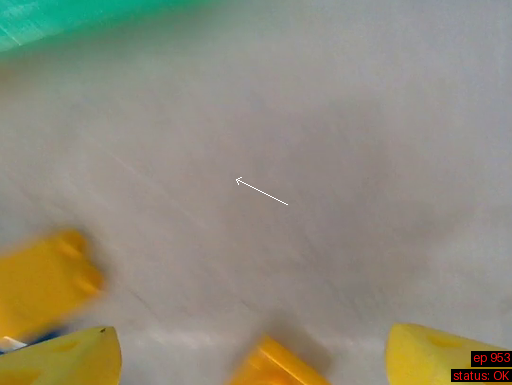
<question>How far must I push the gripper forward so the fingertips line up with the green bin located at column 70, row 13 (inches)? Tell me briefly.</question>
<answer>That'd be 1.9 in.</answer>
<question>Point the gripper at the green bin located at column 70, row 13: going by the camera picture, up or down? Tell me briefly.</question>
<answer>Should be up.</answer>
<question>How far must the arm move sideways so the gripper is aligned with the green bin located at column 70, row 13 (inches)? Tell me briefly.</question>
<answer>For the green bin located at column 70, row 13: 2.0 in to the left.</answer>
